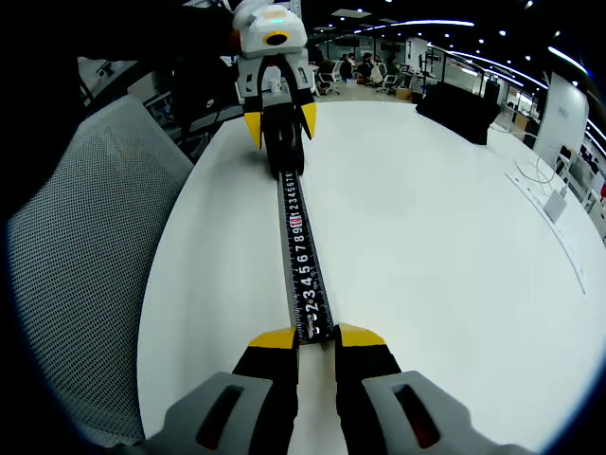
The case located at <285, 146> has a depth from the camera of 21.4 cm.
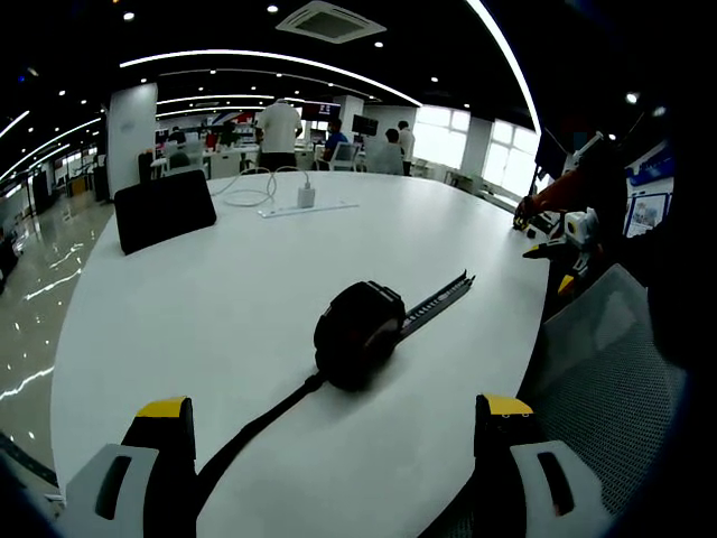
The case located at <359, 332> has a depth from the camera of 17.7 cm.
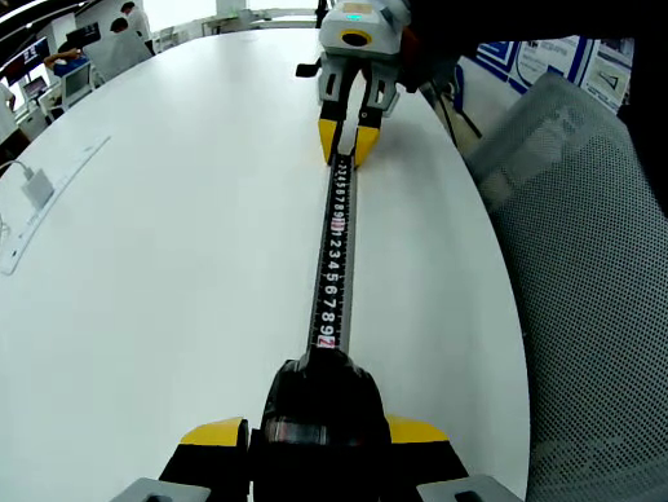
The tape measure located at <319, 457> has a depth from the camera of 6.5 cm.
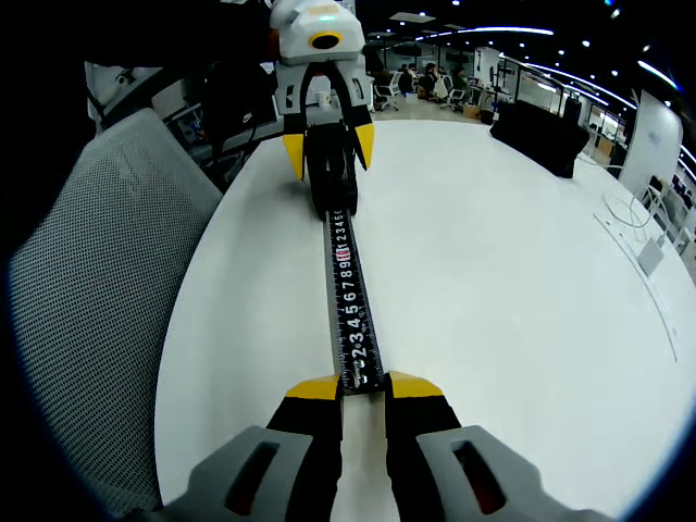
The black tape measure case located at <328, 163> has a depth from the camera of 18.9 cm.
